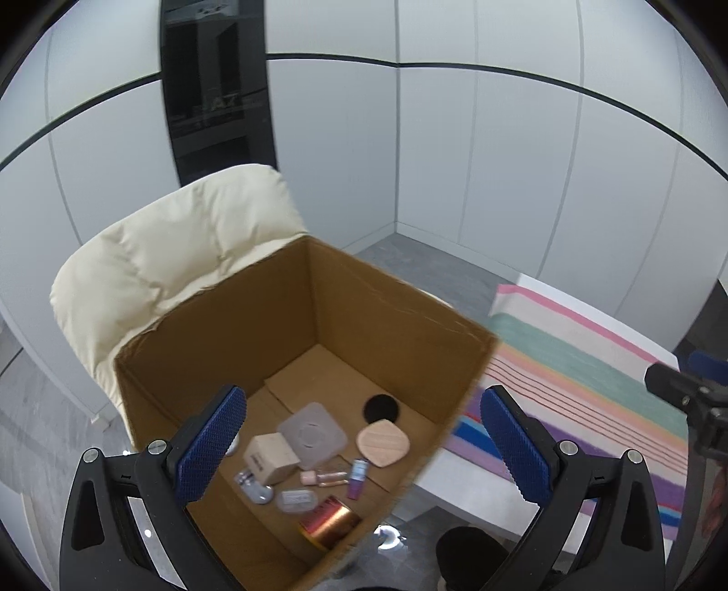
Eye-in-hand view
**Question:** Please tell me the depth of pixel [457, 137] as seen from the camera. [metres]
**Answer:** It's about 1.087 m away.

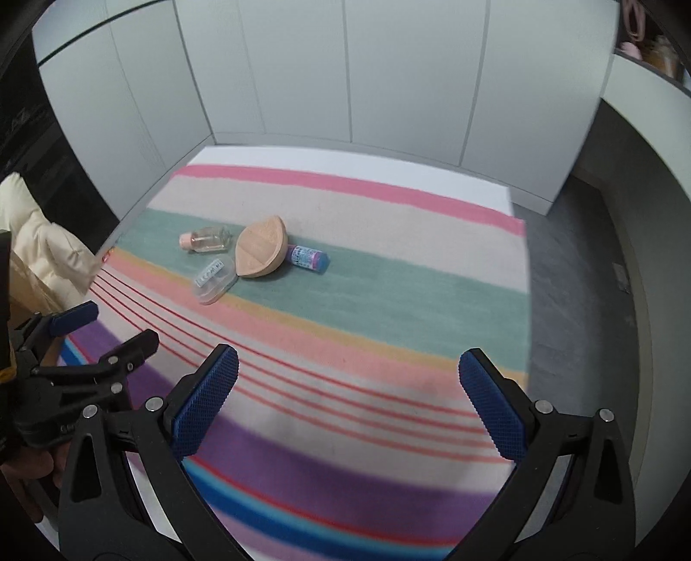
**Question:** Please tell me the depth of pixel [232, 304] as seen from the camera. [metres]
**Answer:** It's about 0.241 m away.

